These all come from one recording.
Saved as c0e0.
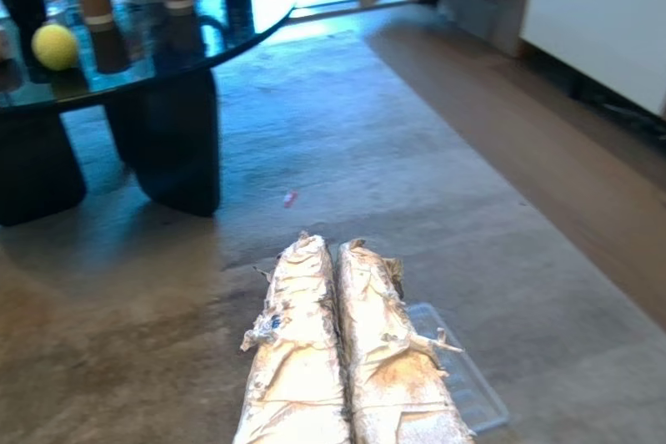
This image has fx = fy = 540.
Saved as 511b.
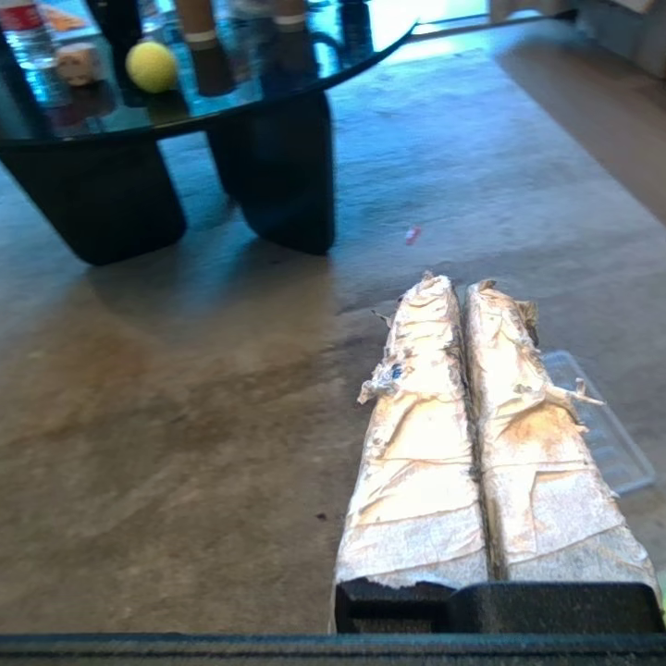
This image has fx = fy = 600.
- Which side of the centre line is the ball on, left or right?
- Left.
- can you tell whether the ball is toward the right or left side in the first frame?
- Left.
